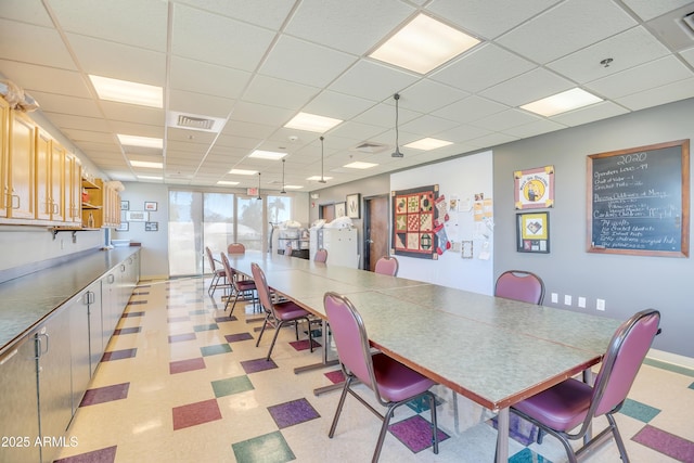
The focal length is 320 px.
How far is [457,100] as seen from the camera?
3.09 metres

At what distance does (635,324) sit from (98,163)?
738 centimetres

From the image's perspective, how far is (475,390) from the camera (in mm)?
1104

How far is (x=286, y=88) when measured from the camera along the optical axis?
2.82 m

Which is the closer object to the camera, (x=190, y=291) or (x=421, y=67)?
(x=421, y=67)

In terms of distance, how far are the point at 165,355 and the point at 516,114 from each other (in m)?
4.44

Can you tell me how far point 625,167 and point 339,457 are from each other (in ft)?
12.9

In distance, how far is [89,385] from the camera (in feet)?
8.30

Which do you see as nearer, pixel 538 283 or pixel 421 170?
pixel 538 283

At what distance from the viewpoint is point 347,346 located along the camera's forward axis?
1.67 m

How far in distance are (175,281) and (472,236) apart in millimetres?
6767

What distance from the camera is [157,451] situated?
5.90ft

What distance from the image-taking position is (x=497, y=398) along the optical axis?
3.45ft

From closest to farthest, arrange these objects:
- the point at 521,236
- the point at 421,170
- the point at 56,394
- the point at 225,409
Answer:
the point at 56,394
the point at 225,409
the point at 521,236
the point at 421,170

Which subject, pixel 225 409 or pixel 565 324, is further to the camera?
pixel 225 409

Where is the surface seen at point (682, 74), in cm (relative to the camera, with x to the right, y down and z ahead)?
(269, -126, 256)

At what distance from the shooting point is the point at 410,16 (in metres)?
1.91

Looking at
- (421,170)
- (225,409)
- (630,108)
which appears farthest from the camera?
(421,170)

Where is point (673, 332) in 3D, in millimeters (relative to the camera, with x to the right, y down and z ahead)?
(3186, 983, 3111)

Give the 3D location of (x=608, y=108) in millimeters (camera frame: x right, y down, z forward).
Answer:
(2683, -1256, 3271)

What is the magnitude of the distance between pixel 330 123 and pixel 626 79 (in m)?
2.74

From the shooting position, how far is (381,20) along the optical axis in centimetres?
193

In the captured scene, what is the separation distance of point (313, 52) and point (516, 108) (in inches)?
88.7
